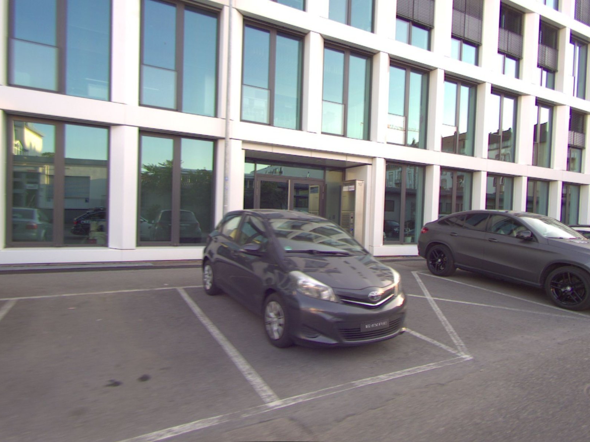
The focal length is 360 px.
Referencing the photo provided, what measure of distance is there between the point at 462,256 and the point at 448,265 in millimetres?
480

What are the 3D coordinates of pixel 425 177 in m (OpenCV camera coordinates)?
(4.88, -1.57, 13.81)

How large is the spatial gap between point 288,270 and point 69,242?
6.96 metres

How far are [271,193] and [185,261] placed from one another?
2387cm

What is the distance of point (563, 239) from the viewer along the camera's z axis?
23.7ft

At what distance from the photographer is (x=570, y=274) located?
691 cm

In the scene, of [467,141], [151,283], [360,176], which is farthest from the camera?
[467,141]

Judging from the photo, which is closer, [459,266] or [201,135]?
[459,266]

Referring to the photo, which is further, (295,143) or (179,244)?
(295,143)

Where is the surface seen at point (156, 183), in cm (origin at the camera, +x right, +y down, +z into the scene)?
(-976, -253, 2515)

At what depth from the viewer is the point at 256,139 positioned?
10.3 m

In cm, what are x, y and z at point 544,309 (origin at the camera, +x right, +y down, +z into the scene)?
(438, 150, 654)

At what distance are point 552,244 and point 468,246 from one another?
1.70 meters

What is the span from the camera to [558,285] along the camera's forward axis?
6920 millimetres

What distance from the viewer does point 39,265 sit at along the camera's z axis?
7.78 m

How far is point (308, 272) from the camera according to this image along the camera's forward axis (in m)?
3.93

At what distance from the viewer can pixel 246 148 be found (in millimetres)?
10580

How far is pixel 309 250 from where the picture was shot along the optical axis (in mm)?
4528

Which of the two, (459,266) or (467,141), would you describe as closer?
(459,266)

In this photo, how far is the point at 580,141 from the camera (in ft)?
62.2

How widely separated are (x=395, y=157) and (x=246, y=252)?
952cm

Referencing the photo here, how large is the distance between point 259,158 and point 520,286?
795 centimetres

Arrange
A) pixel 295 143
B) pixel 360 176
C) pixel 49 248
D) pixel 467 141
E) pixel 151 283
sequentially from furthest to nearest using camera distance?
pixel 467 141
pixel 360 176
pixel 295 143
pixel 49 248
pixel 151 283
